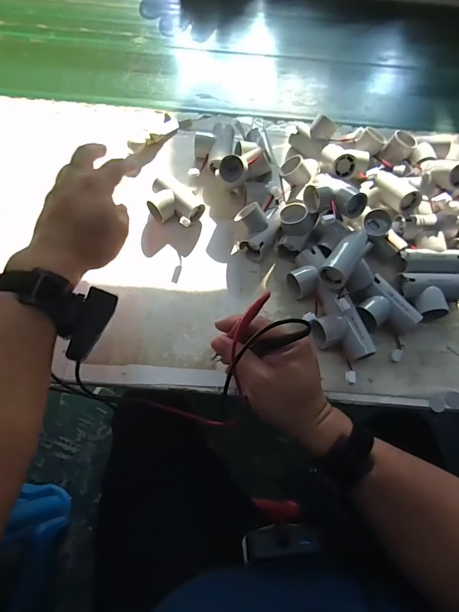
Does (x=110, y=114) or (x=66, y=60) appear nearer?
(x=110, y=114)

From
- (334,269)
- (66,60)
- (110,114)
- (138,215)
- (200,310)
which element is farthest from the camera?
(66,60)

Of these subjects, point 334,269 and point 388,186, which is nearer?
point 334,269

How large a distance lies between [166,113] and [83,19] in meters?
0.337

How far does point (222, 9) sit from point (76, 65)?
0.482 metres

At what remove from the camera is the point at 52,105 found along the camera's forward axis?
0.576 meters

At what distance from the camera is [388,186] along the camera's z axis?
1.545ft

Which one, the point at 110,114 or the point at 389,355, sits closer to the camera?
the point at 389,355

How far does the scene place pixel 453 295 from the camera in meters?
0.426

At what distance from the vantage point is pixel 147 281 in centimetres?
45.0

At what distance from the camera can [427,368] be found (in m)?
0.418

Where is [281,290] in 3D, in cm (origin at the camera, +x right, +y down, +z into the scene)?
(6.7, -1.9, 44.8)

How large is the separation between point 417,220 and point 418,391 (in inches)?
8.74

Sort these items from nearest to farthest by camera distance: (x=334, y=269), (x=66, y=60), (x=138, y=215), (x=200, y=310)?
(x=334, y=269) → (x=200, y=310) → (x=138, y=215) → (x=66, y=60)

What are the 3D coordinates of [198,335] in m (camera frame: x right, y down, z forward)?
(-0.037, 0.036, 0.421)

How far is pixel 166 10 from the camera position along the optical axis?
0.719 m

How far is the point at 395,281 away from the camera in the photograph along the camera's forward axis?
453mm

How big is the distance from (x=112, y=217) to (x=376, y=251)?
0.336 meters

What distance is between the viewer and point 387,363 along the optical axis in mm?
412

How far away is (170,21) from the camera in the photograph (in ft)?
2.315

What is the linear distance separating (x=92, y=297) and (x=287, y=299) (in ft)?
0.760

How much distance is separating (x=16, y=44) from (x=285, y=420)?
824 mm

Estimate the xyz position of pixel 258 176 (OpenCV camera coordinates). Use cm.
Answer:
(4.0, -17.9, 48.1)
